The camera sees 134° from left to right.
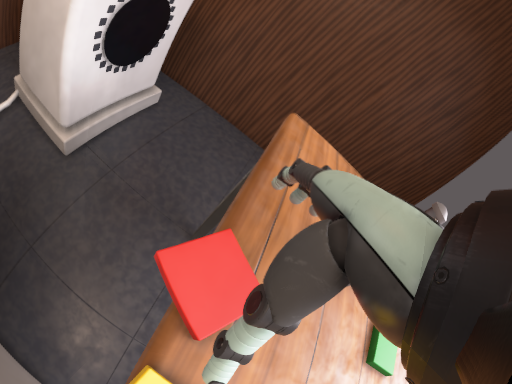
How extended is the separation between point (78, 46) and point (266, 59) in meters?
1.264

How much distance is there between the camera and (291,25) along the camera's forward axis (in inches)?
47.59

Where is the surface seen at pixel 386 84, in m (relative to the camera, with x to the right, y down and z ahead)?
(0.934, -0.769, 1.238)

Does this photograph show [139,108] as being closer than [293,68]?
Yes

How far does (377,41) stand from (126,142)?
1.770 meters

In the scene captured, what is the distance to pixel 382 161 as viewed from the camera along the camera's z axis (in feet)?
5.254

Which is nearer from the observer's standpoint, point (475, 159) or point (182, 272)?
point (182, 272)

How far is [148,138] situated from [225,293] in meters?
1.332

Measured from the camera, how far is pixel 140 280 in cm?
82.4

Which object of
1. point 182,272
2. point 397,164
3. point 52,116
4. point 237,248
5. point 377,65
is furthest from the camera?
point 397,164

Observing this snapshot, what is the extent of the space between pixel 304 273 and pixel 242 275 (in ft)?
0.501

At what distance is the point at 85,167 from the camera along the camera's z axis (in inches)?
35.79

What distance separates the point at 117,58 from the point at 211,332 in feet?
3.845

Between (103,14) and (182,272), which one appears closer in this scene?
(182,272)

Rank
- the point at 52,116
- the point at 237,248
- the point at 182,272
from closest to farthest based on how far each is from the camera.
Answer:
the point at 182,272
the point at 237,248
the point at 52,116

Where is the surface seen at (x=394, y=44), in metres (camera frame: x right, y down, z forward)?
(0.946, -1.008, 1.039)

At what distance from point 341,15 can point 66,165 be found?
1.902 metres

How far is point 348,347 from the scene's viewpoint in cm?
24.7

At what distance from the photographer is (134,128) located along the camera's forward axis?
123.0 cm

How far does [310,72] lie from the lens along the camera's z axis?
1389 mm

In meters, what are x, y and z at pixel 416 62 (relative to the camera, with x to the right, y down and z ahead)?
(1.123, -0.906, 1.046)

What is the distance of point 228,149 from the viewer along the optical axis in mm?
1649

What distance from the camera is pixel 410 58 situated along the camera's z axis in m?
1.049
